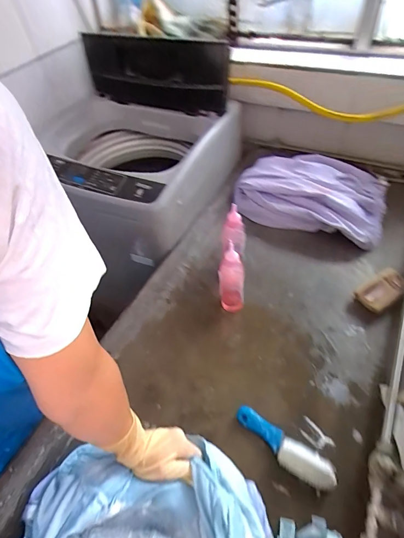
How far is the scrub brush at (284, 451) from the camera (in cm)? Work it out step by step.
Edge pixels: (236, 417), (336, 484)
Physical span across the view ≈ 19.3 cm
Apparent span = √((336 - 236)² + (484 - 417)²) = 120 px
Focal length ≈ 330 px
Distance = focal length · physical span / apparent span = 330 · 19.3 / 120 = 53.1 cm
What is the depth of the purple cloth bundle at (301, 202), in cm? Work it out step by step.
Edge pixels: (237, 179), (385, 214)
Physical span across the view ≈ 40.0 cm
Apparent span = √((385 - 237)² + (214 - 179)²) = 152 px
Distance = focal length · physical span / apparent span = 330 · 40.0 / 152 = 86.8 cm
